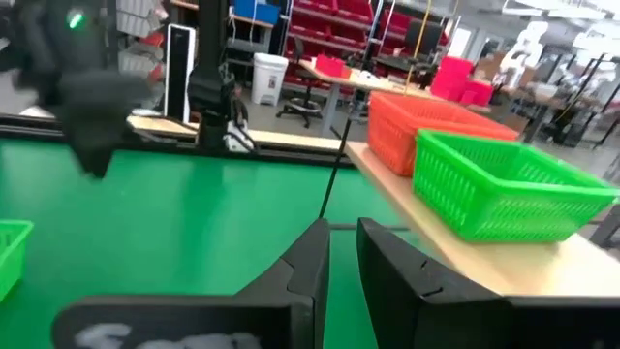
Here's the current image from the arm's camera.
Tell me the distance from the camera to the point at (465, 39). Round it. Don't use digits.

fourteen feet

Find the depth of the point at (449, 187). Round it. Don't use digits.

one foot

What is the direct line distance between the point at (465, 39) and the point at (501, 190)? Round it. Don't use digits.

sixteen feet

I'm trying to figure out if the point at (581, 33) or the point at (510, 90) is closer to the camera. Which?

the point at (510, 90)

At what distance from the camera does the point at (156, 70) appear? Round it. Don't use digits.

eight feet

More than 1.6 feet between the camera and the point at (501, 190)? Return a boolean.

false

Distance, the point at (510, 90) to the point at (592, 277)? Round it. Don't use digits.

ten feet

